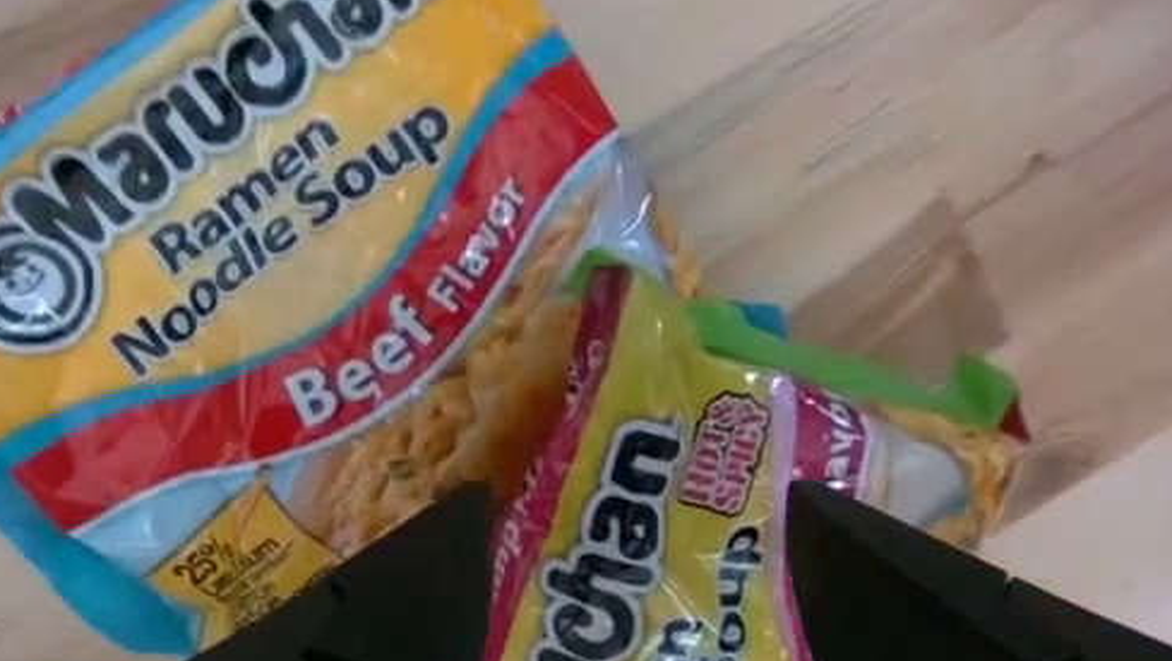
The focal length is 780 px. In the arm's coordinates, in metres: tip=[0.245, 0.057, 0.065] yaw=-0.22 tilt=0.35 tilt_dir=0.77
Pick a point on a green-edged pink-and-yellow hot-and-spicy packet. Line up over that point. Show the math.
Green-edged pink-and-yellow hot-and-spicy packet: pixel (683, 542)
Going straight down, the gripper lands at: (610, 494)
Gap right in the image ≈ 0.013 m
Gap up in the image ≈ -0.008 m
Image right, in the arm's axes = (cos(yaw), sin(yaw)) = (cos(-0.22), sin(-0.22)) = (0.976, -0.218)
Image up, in the arm's axes = (-sin(yaw), cos(yaw)) = (0.218, 0.976)
Move = gap right * image right + gap up * image up = 0.013 * (0.976, -0.218) + (-0.008) * (0.218, 0.976) = (0.011, -0.011) m
New position = tip + move = (0.245, 0.057) + (0.011, -0.011) = (0.256, 0.046) m
Length of the move = sqrt(0.011^2 + (-0.011)^2) = 0.016 m
Lined up before the move (within 0.02 m)? 0.016 < 0.02, so yes
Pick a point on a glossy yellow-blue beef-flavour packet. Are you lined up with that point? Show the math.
Glossy yellow-blue beef-flavour packet: pixel (250, 255)
Going straight down, the gripper lands at: (610, 494)
Gap right in the image ≈ -0.056 m
Gap up in the image ≈ 0.040 m
Image right, in the arm's axes = (cos(yaw), sin(yaw)) = (cos(-0.22), sin(-0.22)) = (0.976, -0.218)
Image up, in the arm's axes = (-sin(yaw), cos(yaw)) = (0.218, 0.976)
Move = gap right * image right + gap up * image up = -0.056 * (0.976, -0.218) + 0.040 * (0.218, 0.976) = (-0.046, 0.051) m
New position = tip + move = (0.245, 0.057) + (-0.046, 0.051) = (0.199, 0.108) m
Length of the move = sqrt((-0.046)^2 + 0.051^2) = 0.069 m
Lined up (within 0.02 m)? 0.069 >= 0.02, so no
